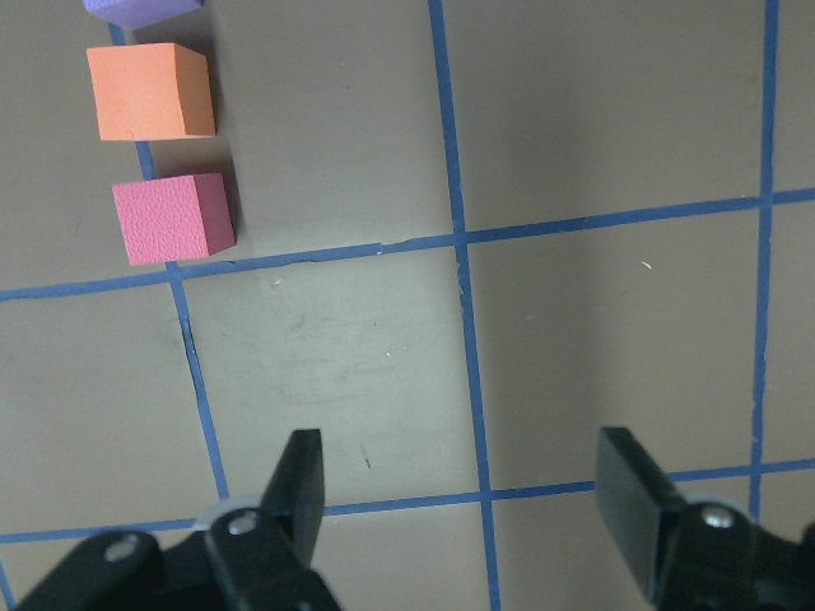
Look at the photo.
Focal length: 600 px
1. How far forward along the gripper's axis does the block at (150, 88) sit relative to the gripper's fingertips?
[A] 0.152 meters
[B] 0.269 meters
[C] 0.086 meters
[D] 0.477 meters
B
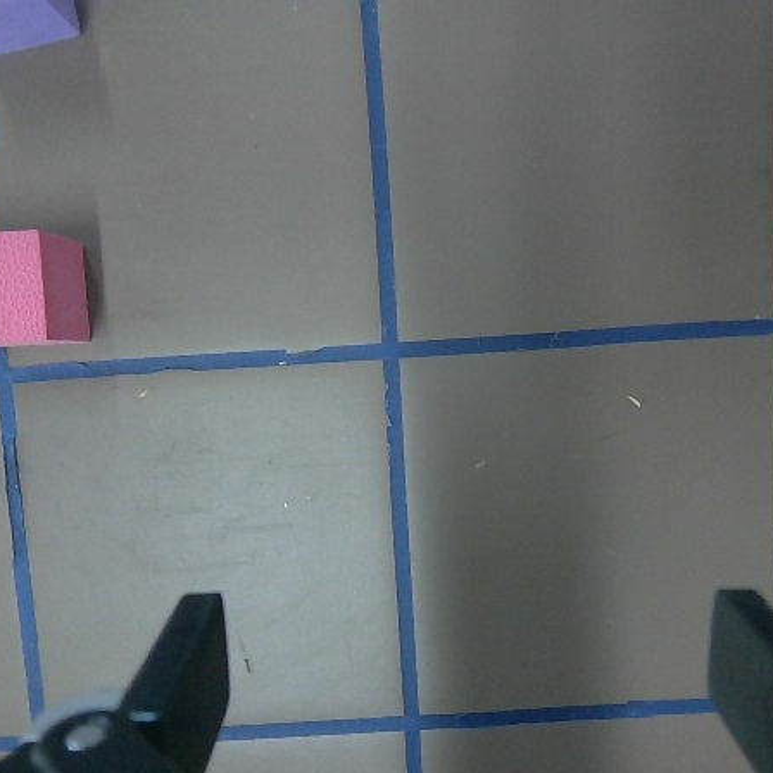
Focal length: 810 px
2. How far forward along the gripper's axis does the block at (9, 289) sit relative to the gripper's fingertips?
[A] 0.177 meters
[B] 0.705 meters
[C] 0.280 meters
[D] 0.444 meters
C
